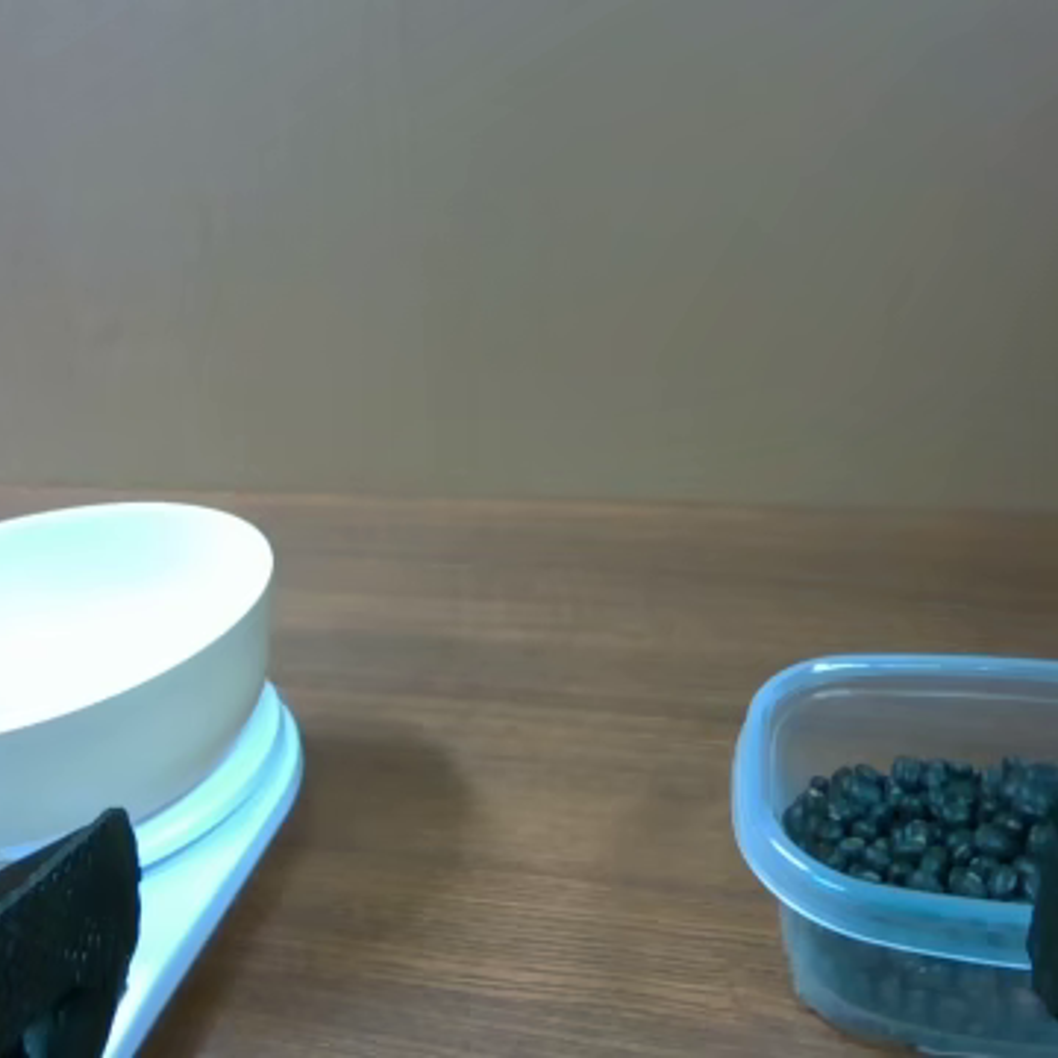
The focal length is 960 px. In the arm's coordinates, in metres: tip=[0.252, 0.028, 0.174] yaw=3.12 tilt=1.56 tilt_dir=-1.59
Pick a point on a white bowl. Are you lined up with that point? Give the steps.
White bowl: at (7, 686)
Spot straight below the gripper: below the picture
Gap right in the picture ≈ -0.250 m
Gap up in the picture ≈ 0.252 m
Picture right, in the arm's axes = (cos(yaw), sin(yaw)) = (cos(3.12), sin(3.12)) = (-1.000, 0.022)
Picture up, in the arm's axes = (-sin(yaw), cos(yaw)) = (-0.022, -1.000)
Move = gap right · picture right + gap up · picture up = -0.250 · (-1.000, 0.022) + 0.252 · (-0.022, -1.000) = (0.244, -0.258) m
Goal = tip + move = (0.252, 0.028) + (0.244, -0.258) = (0.496, -0.230) m
Distance to move = √(0.244² + (-0.258)²) = 0.355 m
Lined up (within 0.02 m)? 0.355 ≥ 0.02, so no
